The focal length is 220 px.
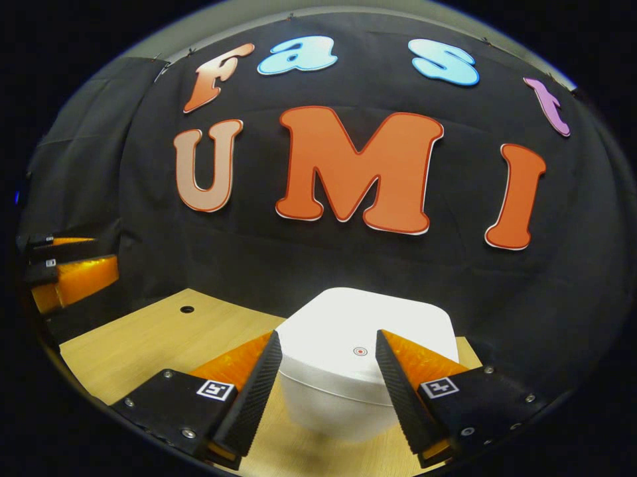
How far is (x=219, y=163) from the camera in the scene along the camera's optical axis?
0.482 m

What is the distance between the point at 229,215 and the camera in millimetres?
536

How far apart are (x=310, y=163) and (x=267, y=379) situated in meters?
0.428

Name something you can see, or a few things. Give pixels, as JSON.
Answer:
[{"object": "white desktop bin", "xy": [357, 397]}]

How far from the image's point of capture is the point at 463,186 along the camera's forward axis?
0.364 m

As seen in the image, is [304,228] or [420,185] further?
[304,228]

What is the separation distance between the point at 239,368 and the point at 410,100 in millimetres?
532

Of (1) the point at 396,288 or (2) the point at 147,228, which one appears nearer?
(1) the point at 396,288

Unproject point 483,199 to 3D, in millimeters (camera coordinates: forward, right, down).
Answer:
(359, 363, -101)

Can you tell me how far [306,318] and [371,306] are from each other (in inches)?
4.11

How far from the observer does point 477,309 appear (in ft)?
1.488

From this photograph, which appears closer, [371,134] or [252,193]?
[371,134]

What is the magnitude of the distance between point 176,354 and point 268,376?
0.519 metres

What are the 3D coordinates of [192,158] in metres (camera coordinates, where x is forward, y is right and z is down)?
(0.500, -0.370, -0.269)

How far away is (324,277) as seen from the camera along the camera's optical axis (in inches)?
20.82

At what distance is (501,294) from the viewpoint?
413 millimetres

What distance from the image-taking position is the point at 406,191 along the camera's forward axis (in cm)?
39.3

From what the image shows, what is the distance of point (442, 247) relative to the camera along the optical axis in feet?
1.394
